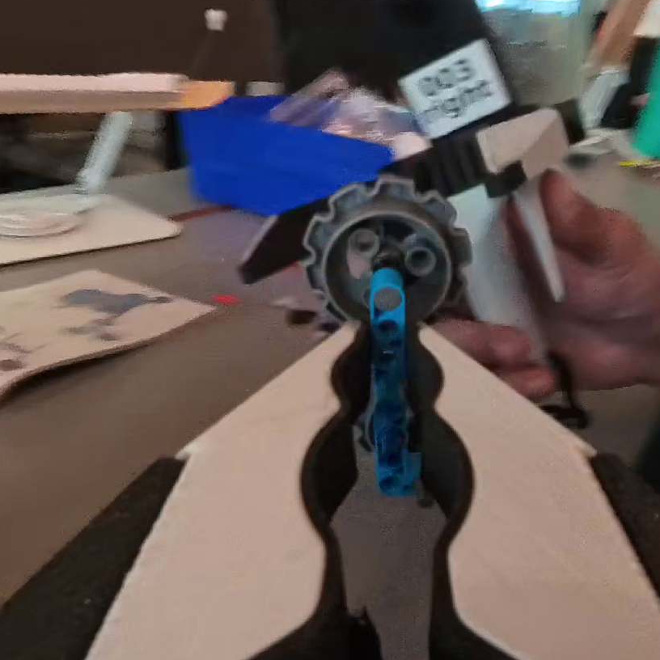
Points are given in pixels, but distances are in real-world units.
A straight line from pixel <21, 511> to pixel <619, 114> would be three hundred thirty-seven centimetres long.
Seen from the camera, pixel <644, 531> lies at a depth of eight centimetres.
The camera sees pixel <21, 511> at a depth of twenty-nine centimetres.
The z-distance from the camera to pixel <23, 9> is fifty-two centimetres.
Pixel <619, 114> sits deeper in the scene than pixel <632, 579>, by three hundred one centimetres.
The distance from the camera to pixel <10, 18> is fifty-one centimetres.
